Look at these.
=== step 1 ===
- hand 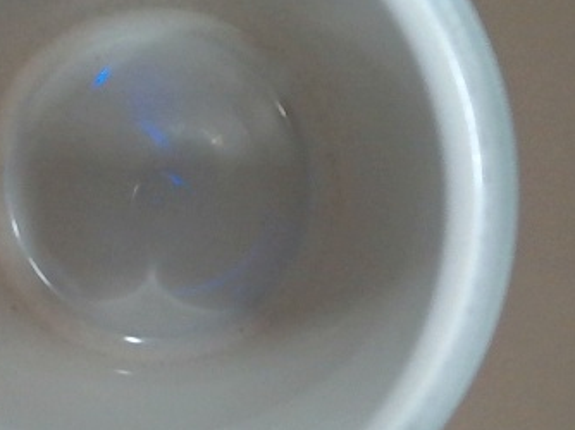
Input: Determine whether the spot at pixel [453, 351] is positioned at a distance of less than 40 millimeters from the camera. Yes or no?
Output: no
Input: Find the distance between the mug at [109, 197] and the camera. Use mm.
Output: ~161 millimeters
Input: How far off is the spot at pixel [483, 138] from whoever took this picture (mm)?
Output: ~172 millimeters
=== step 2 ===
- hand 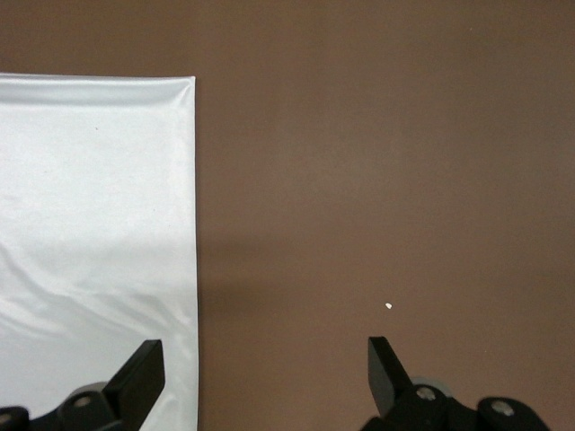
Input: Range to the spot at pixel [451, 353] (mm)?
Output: ~565 millimeters
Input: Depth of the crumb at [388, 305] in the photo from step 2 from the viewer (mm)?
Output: ~557 millimeters
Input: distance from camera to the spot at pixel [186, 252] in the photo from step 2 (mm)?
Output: ~536 millimeters
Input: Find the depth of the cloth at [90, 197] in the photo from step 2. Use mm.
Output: ~527 millimeters
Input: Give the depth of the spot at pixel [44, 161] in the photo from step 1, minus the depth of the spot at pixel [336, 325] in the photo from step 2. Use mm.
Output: -397 millimeters
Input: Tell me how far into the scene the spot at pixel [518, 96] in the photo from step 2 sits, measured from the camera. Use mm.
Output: ~550 millimeters
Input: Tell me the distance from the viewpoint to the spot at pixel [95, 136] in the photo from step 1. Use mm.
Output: ~159 millimeters
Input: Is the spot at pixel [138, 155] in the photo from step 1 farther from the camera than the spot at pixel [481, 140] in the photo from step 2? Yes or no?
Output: no
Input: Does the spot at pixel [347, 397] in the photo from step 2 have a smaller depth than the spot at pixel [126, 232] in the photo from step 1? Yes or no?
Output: no
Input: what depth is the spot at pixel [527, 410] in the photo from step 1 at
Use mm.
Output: ~221 millimeters
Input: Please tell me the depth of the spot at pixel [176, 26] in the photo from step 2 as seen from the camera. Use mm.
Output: ~524 millimeters
